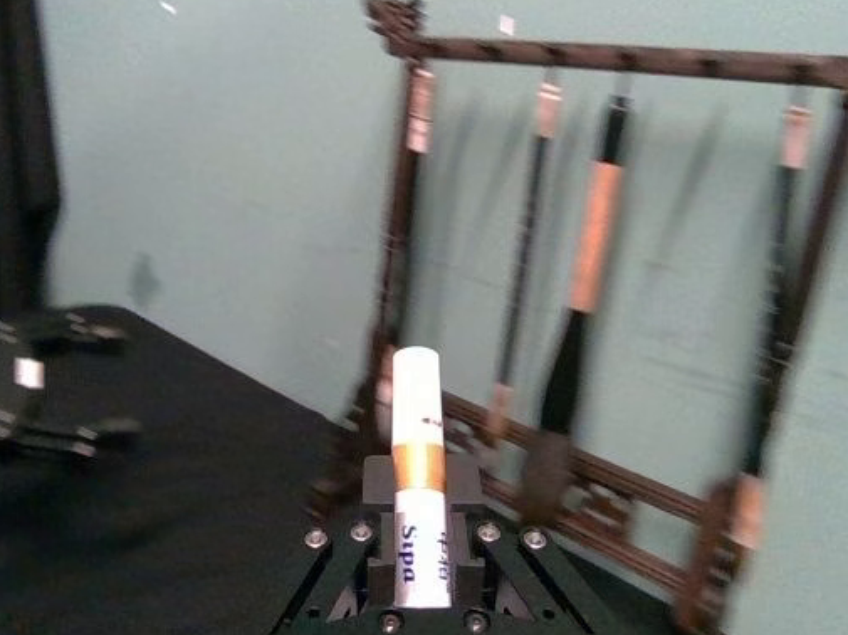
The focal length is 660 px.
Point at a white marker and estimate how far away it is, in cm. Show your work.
Position in the image: (420, 587)
Opposite edges: (397, 477), (444, 476)
Span in the image = √((444 − 397)² + (477 − 476)²) = 47 px
Physical span ≈ 1.1 cm
Depth = focal length × physical span ÷ span in the image = 660 × 1.1 ÷ 47 = 15.4 cm
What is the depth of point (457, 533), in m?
0.14
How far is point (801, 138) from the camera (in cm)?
31.2
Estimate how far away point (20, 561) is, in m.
0.41
